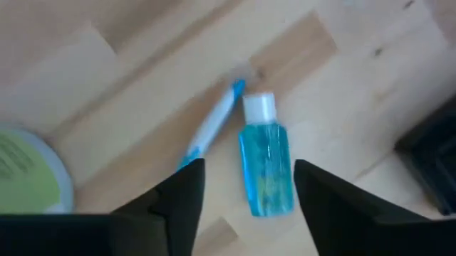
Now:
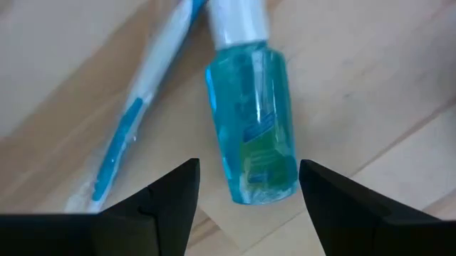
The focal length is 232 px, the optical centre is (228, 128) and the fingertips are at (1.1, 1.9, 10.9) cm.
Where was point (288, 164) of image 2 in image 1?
[290, 190]
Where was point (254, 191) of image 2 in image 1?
[267, 208]
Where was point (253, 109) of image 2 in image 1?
[267, 158]
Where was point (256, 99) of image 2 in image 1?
[269, 153]
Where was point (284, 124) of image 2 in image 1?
[286, 168]
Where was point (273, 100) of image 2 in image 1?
[279, 154]
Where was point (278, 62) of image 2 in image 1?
[282, 131]
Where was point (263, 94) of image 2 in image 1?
[273, 150]
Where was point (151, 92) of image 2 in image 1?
[204, 145]
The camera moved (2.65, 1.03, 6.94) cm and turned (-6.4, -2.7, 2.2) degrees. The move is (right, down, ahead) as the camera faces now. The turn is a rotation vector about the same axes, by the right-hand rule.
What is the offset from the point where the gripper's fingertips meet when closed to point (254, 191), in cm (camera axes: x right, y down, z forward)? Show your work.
In image 1: (267, 208)
Lens distortion: small
Without the rotation = (267, 208) rotated by (6.4, 2.7, -2.2) degrees = (279, 179)
Disparity in x = 279 − 254 = 25 px
Pixels from centre = 279 − 228 = 51 px
Depth = (focal length × move right − pixels from centre × move ahead) / disparity = (232 × 2.65 − 51 × 6.94) / 25 = (614.8 − 353.94) / 25 = 260.86 / 25 = 10.4 cm
Right of the camera = (x − centre x) × depth / focal length = (254 − 228) × 10.4 / 232 = 1.2 cm
Down from the camera = (y − centre y) × depth / focal length = (191 − 128) × 10.4 / 232 = 2.8 cm
Offset = (right, down, depth) − fingertips = (1.2, 2.8, 10.4) − (1.1, 1.9, 10.9) = (0.1, 0.9, -0.5) cm
Would closing now pinch that exact spot? yes
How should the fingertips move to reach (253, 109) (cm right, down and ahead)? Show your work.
In image 1: (267, 158)
Lens distortion: small
Without the rotation = (267, 158) rotated by (6.4, 2.7, -2.2) degrees = (279, 130)
Disparity in x = 279 − 253 = 26 px
Pixels from centre = 279 − 228 = 51 px
Depth = (focal length × move right − pixels from centre × move ahead) / disparity = (232 × 2.65 − 51 × 6.94) / 26 = (614.8 − 353.94) / 26 = 260.86 / 26 = 10.0 cm
Right of the camera = (x − centre x) × depth / focal length = (253 − 228) × 10.0 / 232 = 1.1 cm
Down from the camera = (y − centre y) × depth / focal length = (109 − 128) × 10.0 / 232 = -0.8 cm
Offset = (right, down, depth) − fingertips = (1.1, -0.8, 10.0) − (1.1, 1.9, 10.9) = (0.0, -2.7, -0.9) cm
Would closing now pinch that exact spot? no
